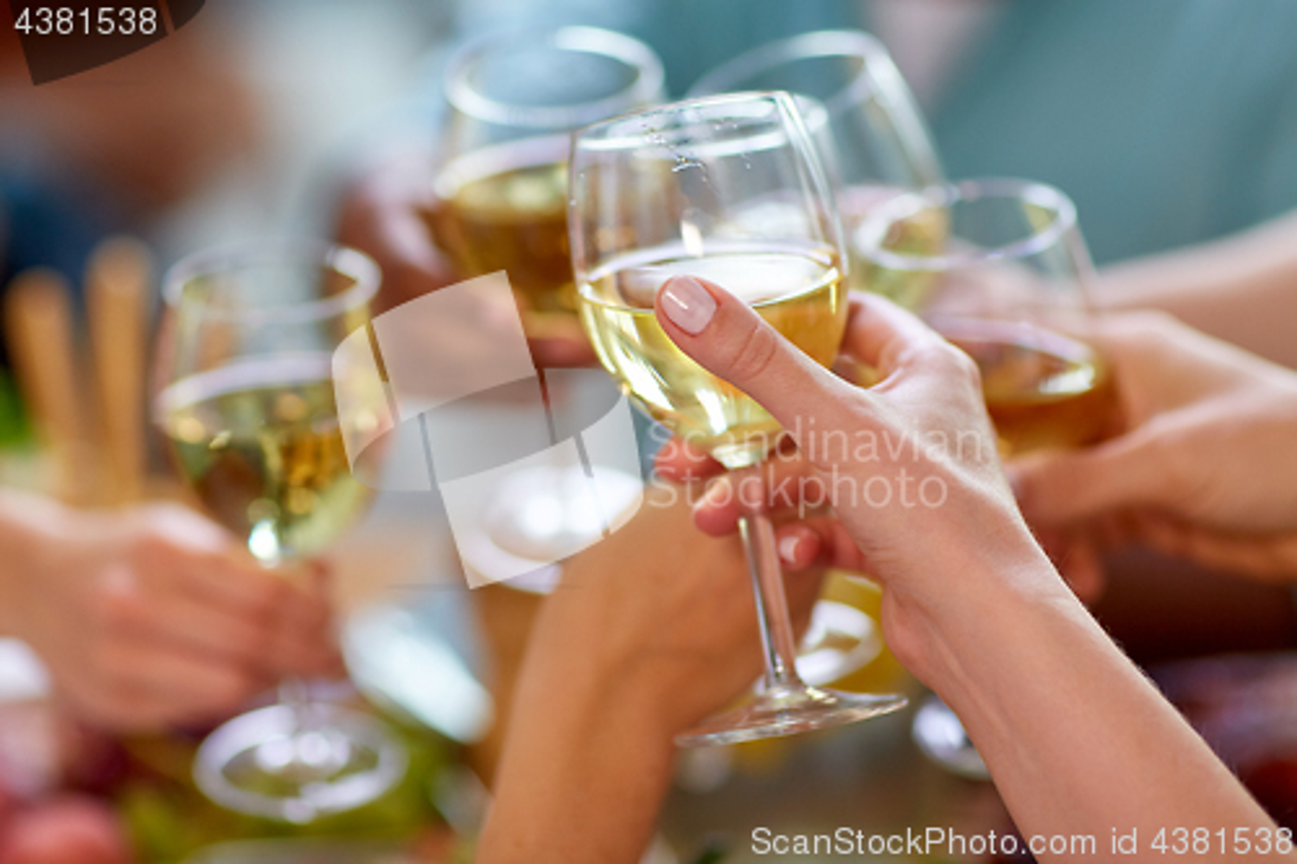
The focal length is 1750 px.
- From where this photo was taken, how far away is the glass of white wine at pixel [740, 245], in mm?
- 523 mm
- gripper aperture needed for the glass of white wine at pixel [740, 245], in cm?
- 7.5 cm
